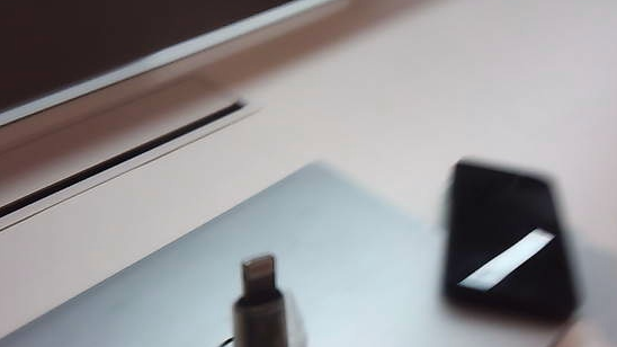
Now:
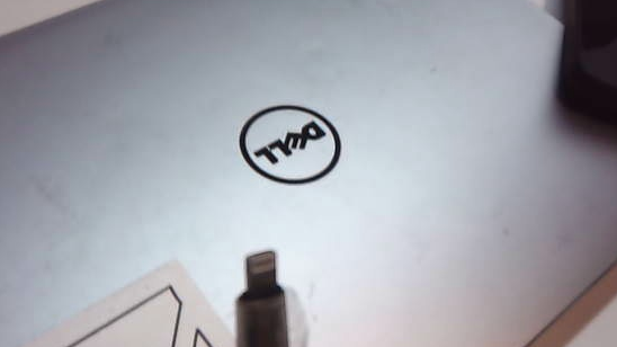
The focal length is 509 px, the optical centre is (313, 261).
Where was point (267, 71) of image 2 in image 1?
[227, 309]
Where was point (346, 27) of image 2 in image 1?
[283, 266]
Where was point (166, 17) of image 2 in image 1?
[154, 279]
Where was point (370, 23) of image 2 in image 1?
[300, 259]
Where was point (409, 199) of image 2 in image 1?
out of view
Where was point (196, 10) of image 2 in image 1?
[175, 270]
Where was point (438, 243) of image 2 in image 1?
out of view
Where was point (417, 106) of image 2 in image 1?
[336, 319]
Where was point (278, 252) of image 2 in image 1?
out of view
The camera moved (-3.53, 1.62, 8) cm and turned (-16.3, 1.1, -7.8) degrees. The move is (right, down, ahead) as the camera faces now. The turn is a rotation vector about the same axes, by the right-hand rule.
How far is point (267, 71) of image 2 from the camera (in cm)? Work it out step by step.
In image 1: (227, 309)
Lens distortion: small
Without the rotation = (227, 309) rotated by (16.3, -1.1, 7.8) degrees = (219, 150)
Parallax in y = 150 - 71 = 79 px
Pixels from centre = 150 - 261 = -111 px
Depth = (focal length * move down - pixels from centre * move ahead) / parallax = (509 * 1.62 - (-111) * 8) / 79 = (824.58 - (-888)) / 79 = 1712.58 / 79 = 21.7 cm
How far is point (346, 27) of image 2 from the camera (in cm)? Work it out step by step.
In image 1: (283, 266)
Lens distortion: small
Without the rotation = (283, 266) rotated by (16.3, -1.1, 7.8) degrees = (282, 113)
Parallax in y = 113 - 27 = 86 px
Pixels from centre = 113 - 261 = -148 px
Depth = (focal length * move down - pixels from centre * move ahead) / parallax = (509 * 1.62 - (-148) * 8) / 86 = (824.58 - (-1184)) / 86 = 2008.58 / 86 = 23.4 cm
